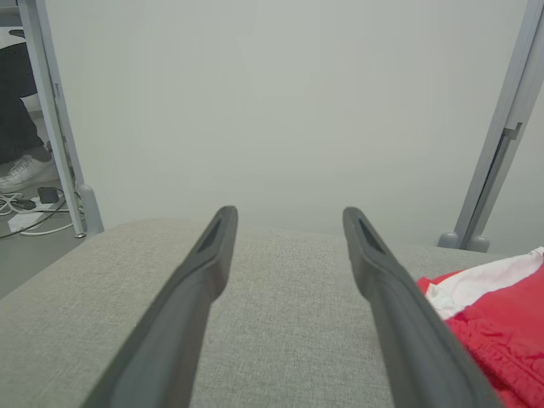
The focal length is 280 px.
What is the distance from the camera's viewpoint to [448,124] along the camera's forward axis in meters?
0.529

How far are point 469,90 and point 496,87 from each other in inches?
1.91

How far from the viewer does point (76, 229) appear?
3.443ft

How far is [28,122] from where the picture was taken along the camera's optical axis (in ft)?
4.536

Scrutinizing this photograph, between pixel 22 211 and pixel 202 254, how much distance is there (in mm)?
1453

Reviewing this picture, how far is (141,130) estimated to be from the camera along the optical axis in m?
0.707

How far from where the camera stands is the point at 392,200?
2.055 ft

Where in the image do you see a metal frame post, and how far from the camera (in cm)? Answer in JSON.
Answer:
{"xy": [503, 136], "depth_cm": 52.2}

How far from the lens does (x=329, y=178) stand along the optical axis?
64.2 centimetres

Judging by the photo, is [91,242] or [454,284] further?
[91,242]

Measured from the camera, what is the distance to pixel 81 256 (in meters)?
0.359

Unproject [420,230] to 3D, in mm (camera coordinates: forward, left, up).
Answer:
(643, -360, -66)

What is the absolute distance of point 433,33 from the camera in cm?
47.0

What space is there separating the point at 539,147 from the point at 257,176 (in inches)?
23.97

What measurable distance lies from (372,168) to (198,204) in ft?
1.496

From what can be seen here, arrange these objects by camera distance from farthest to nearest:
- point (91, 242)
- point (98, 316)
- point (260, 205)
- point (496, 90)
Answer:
point (260, 205) → point (496, 90) → point (91, 242) → point (98, 316)

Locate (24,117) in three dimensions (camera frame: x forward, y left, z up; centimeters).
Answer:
(136.0, 116.0, 40.7)

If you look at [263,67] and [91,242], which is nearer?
[91,242]
